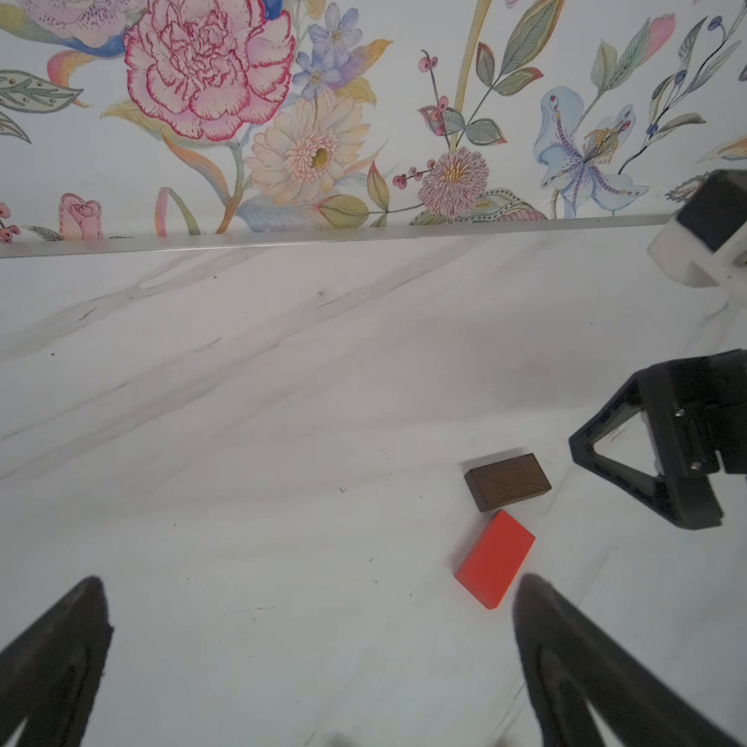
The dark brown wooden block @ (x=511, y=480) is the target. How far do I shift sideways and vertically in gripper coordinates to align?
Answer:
The gripper should go 16.3 centimetres to the right and 14.3 centimetres down.
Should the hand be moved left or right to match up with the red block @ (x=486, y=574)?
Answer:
I'd say right.
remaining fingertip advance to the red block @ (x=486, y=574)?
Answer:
About 14.1 centimetres, forward only.
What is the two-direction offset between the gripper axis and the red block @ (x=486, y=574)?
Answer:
To line the gripper up with the red block @ (x=486, y=574) in its own frame, it should move 12.6 centimetres to the right and 17.2 centimetres down.
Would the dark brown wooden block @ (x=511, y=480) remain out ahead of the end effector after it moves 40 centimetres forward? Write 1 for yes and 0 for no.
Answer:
0
